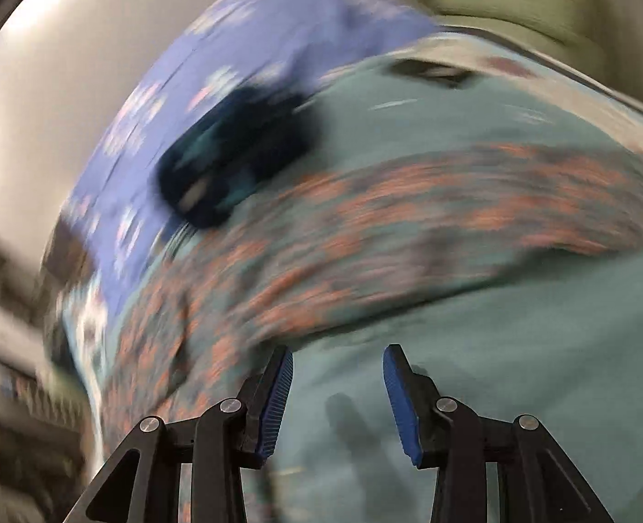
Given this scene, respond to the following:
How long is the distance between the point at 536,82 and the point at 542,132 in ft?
0.500

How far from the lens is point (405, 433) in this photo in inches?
2.79

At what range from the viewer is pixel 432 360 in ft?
0.354

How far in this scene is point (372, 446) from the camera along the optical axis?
10.1cm

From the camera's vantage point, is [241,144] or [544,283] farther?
[241,144]

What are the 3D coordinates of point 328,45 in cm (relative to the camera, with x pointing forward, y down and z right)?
(55.9, -54.6, 0.8)

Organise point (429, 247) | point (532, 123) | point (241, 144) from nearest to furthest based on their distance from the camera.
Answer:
point (429, 247) → point (532, 123) → point (241, 144)

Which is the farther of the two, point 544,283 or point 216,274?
point 216,274

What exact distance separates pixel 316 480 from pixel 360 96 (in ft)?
1.219

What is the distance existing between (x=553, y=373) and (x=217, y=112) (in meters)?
0.311

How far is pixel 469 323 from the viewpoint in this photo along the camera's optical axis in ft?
0.354

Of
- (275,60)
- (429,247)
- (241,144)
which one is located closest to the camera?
(429,247)

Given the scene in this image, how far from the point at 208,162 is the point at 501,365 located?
29.6 cm

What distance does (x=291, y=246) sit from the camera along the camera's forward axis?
0.195 meters

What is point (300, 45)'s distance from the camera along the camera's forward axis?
1.907 feet

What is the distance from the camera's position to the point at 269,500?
0.351ft

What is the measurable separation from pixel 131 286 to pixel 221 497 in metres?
0.838

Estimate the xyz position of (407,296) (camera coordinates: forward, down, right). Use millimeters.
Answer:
(129, 16, 41)

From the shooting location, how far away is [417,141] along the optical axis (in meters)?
0.201

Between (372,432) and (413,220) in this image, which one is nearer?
(372,432)

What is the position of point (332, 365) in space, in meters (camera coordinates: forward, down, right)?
(0.133, 0.051, 0.005)

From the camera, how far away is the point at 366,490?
0.090 metres

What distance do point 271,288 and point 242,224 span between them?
0.092 metres
